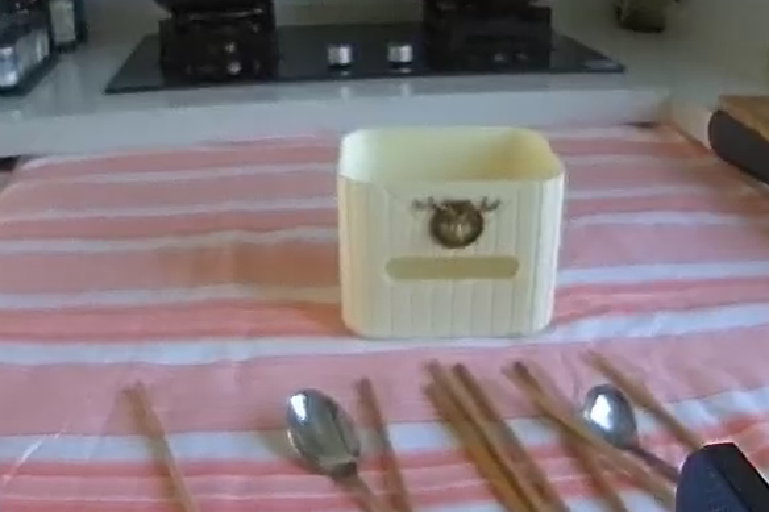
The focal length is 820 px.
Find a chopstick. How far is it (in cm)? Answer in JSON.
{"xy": [137, 394], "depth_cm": 54.2}
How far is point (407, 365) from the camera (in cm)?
56.8
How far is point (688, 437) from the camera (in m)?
0.47
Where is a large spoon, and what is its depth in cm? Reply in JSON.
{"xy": [320, 429], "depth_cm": 48.1}
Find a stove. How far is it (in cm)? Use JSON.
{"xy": [246, 44], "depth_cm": 124.1}
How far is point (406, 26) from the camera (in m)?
1.47
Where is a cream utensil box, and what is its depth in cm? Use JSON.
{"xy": [452, 221], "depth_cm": 56.4}
